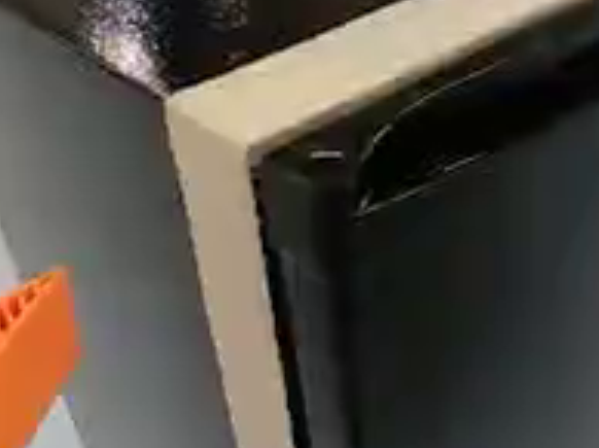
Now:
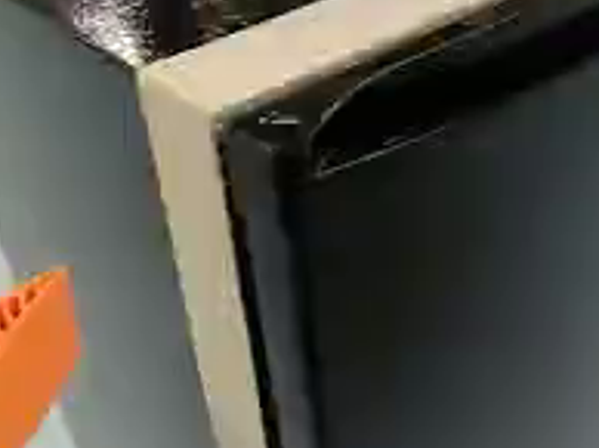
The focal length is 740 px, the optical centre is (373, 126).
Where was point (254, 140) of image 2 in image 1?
[293, 175]
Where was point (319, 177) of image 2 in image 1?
[363, 213]
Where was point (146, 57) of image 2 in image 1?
[171, 85]
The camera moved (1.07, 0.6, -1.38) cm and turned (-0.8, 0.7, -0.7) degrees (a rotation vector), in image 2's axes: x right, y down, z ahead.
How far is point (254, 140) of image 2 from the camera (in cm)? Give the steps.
Same point in image 1: (293, 175)
Lens distortion: small
Corrected for the turn = (293, 175) rotated by (0.8, -0.7, 0.7) degrees = (283, 164)
Parallax in x = 283 - 254 = 29 px
Pixels from centre = 283 - 373 = -90 px
Depth = (focal length * move right - pixels from centre * move ahead) / parallax = (740 * 1.07 - (-90) * (-1.38)) / 29 = (791.8 - 124.2) / 29 = 667.6 / 29 = 23.0 cm
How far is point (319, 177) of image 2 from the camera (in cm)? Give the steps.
Same point in image 1: (363, 213)
Lens distortion: small
Corrected for the turn = (363, 213) rotated by (0.8, -0.7, 0.7) degrees = (353, 202)
Parallax in x = 353 - 319 = 34 px
Pixels from centre = 353 - 373 = -20 px
Depth = (focal length * move right - pixels from centre * move ahead) / parallax = (740 * 1.07 - (-20) * (-1.38)) / 34 = (791.8 - 27.6) / 34 = 764.2 / 34 = 22.5 cm
